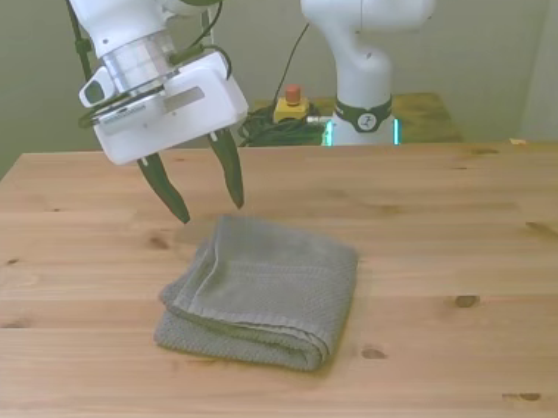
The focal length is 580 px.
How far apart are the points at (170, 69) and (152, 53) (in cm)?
2.6
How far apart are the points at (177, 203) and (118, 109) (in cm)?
13.8
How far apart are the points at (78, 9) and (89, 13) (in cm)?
1.5
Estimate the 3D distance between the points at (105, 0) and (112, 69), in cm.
7.3
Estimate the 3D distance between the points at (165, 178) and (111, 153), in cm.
7.4
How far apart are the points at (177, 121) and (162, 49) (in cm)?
8.2
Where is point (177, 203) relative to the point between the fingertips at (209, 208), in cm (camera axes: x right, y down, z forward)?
-4.2, -0.5, 0.9
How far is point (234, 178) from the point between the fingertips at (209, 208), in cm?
5.9
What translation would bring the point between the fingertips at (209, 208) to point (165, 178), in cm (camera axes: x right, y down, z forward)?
-5.6, -3.7, 0.1
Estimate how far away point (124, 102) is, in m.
0.686
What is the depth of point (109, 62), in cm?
64.4
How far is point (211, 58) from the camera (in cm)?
64.3
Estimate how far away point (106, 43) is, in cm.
63.7
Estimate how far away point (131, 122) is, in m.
0.702
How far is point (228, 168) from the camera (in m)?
0.687
